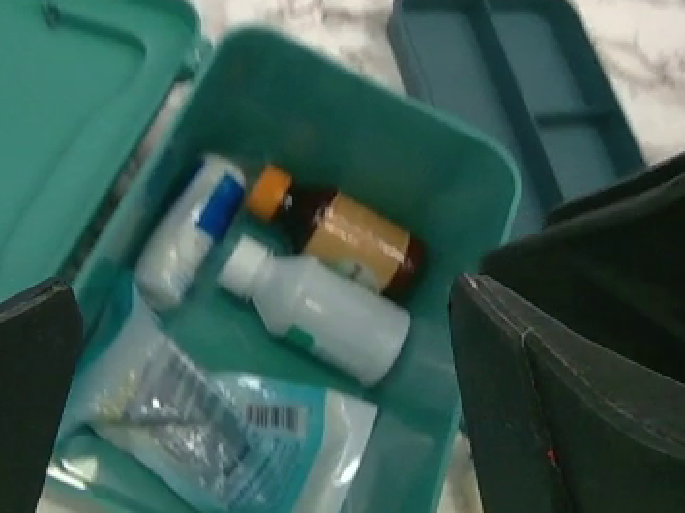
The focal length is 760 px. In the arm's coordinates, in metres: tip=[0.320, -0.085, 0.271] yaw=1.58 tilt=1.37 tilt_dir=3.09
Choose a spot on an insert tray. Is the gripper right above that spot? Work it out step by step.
Insert tray: at (525, 91)
Going straight down, the gripper lands at: (130, 476)
Offset right in the picture ≈ 0.257 m
Offset up in the picture ≈ 0.273 m
Picture right, in the arm's axes = (cos(yaw), sin(yaw)) = (cos(1.58), sin(1.58)) = (-0.009, 1.000)
Picture up, in the arm's axes = (-sin(yaw), cos(yaw)) = (-1.000, -0.009)
Move = offset right * picture right + offset up * picture up = 0.257 * (-0.009, 1.000) + 0.273 * (-1.000, -0.009) = (-0.275, 0.255) m
Target = tip + move = (0.320, -0.085) + (-0.275, 0.255) = (0.045, 0.170) m
Distance to move = sqrt((-0.275)^2 + 0.255^2) = 0.375 m
Lined up (within 0.02 m)? 0.375 >= 0.02, so no
